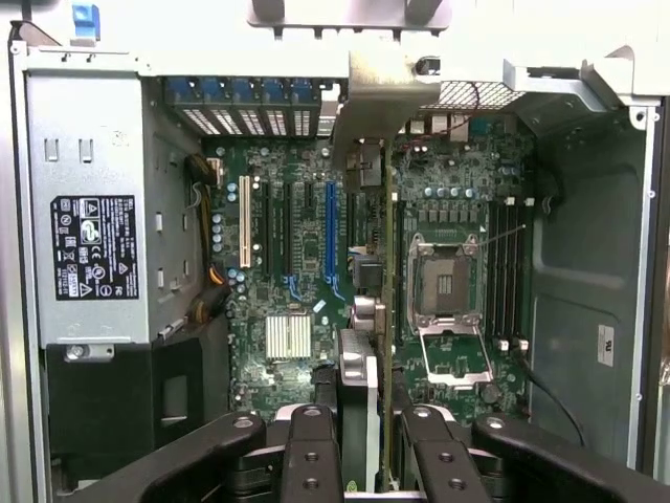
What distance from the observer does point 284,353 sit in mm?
404

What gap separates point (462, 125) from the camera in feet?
1.232

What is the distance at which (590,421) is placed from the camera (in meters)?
0.332

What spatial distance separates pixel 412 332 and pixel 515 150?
21.0cm

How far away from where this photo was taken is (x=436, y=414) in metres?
0.109

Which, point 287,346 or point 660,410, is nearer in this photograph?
point 660,410

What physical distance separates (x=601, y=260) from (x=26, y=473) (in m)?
0.432

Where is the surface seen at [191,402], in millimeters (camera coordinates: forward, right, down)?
(285, -99, 102)

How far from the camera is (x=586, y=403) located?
339 millimetres

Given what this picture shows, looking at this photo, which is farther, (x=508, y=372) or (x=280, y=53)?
(x=508, y=372)

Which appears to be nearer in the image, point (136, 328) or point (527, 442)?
point (527, 442)

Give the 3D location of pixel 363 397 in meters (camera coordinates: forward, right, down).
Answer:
(0.121, 0.009, 0.041)

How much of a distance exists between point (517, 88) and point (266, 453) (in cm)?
27.4

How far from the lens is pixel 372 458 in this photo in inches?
4.69

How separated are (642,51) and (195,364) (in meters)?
0.363

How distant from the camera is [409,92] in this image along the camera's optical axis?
100 millimetres

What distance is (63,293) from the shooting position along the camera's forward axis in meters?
0.251
